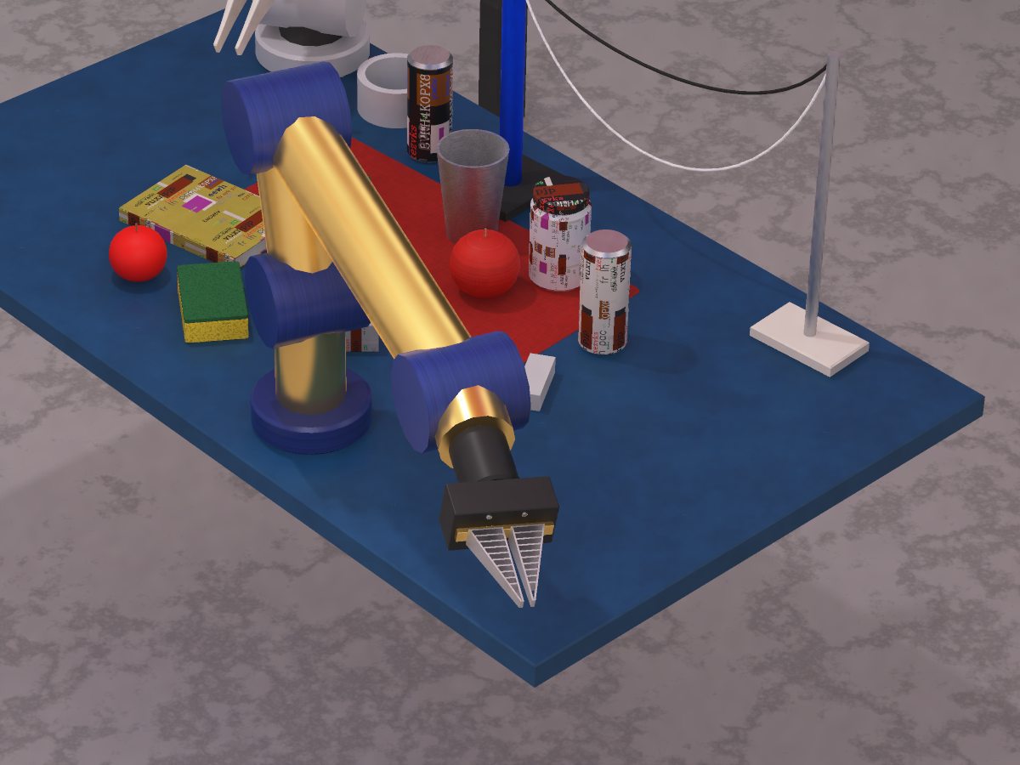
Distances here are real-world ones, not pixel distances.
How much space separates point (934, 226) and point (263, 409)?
193.8cm

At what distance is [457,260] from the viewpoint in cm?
372.5

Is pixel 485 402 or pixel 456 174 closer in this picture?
pixel 485 402

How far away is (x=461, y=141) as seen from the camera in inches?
150.85

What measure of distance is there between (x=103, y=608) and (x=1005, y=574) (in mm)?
1198

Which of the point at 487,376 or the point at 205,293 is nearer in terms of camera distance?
the point at 487,376

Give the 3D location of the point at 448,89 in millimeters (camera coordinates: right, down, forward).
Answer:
(-71, -339, 3933)

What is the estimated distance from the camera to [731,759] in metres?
4.22

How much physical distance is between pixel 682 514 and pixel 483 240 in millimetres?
447

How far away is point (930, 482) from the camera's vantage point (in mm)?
4691

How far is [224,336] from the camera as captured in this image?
12.068ft

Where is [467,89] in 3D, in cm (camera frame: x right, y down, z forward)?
(-7.0, -47.6, 551.9)

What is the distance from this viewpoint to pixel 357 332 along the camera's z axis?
11.993 feet

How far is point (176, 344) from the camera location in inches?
144.73

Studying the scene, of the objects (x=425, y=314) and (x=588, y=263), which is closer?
(x=425, y=314)

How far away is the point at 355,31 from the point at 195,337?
2.030 feet

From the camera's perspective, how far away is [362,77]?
4046 millimetres
